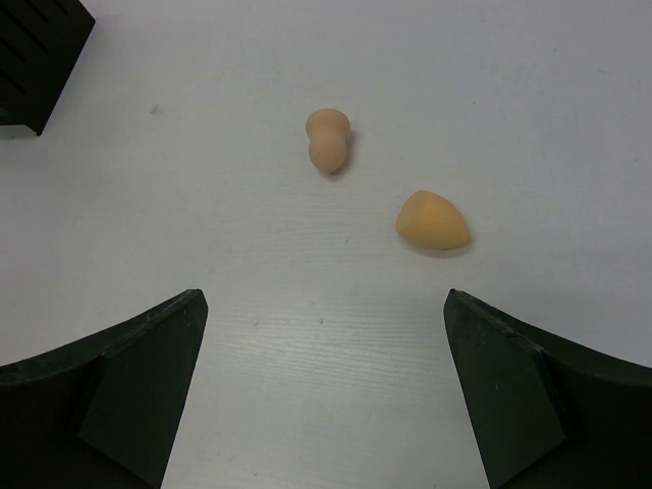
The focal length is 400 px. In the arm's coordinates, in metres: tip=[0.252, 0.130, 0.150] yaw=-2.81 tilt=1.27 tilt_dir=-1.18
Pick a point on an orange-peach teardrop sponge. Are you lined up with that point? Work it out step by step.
Orange-peach teardrop sponge: at (433, 220)
Where the gripper would land, going straight down: (370, 356)
Error right in the image ≈ 0.052 m
Error up in the image ≈ 0.087 m
Image right, in the arm's axes = (cos(yaw), sin(yaw)) = (cos(-2.81), sin(-2.81)) = (-0.946, -0.326)
Image up, in the arm's axes = (-sin(yaw), cos(yaw)) = (0.326, -0.946)
Move = error right * image right + error up * image up = 0.052 * (-0.946, -0.326) + 0.087 * (0.326, -0.946) = (-0.021, -0.099) m
New position = tip + move = (0.252, 0.130) + (-0.021, -0.099) = (0.231, 0.031) m
Distance to move = sqrt((-0.021)^2 + (-0.099)^2) = 0.101 m
Lined up (within 0.02 m)? 0.101 >= 0.02, so no
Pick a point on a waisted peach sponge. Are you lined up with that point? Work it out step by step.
Waisted peach sponge: at (328, 139)
Where the gripper would land, going straight down: (370, 356)
Error right in the image ≈ -0.023 m
Error up in the image ≈ 0.173 m
Image right, in the arm's axes = (cos(yaw), sin(yaw)) = (cos(-2.81), sin(-2.81)) = (-0.946, -0.326)
Image up, in the arm's axes = (-sin(yaw), cos(yaw)) = (0.326, -0.946)
Move = error right * image right + error up * image up = -0.023 * (-0.946, -0.326) + 0.173 * (0.326, -0.946) = (0.078, -0.156) m
New position = tip + move = (0.252, 0.130) + (0.078, -0.156) = (0.330, -0.026) m
Distance to move = sqrt(0.078^2 + (-0.156)^2) = 0.174 m
Lined up (within 0.02 m)? 0.174 >= 0.02, so no
